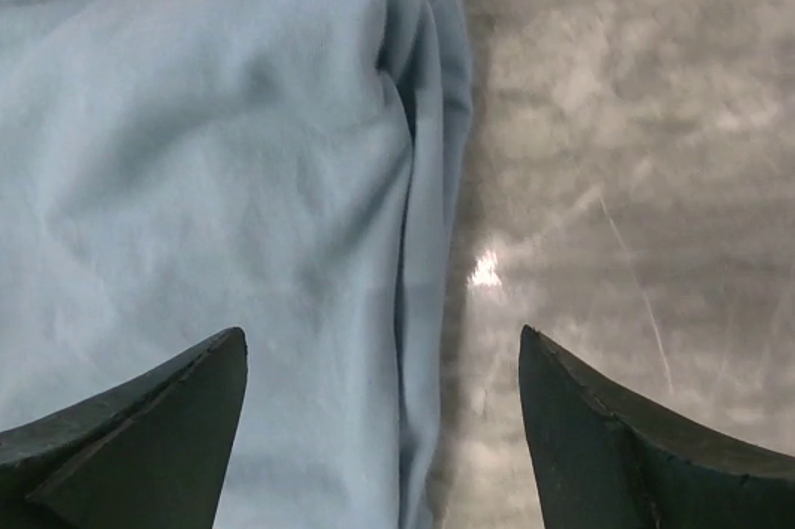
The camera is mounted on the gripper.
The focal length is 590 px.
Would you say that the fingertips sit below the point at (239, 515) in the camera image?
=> No.
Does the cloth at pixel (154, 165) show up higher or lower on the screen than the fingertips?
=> In the photo, the cloth at pixel (154, 165) appears higher than the fingertips.
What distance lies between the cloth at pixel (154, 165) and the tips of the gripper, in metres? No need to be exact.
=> Looks like 0.09 metres.
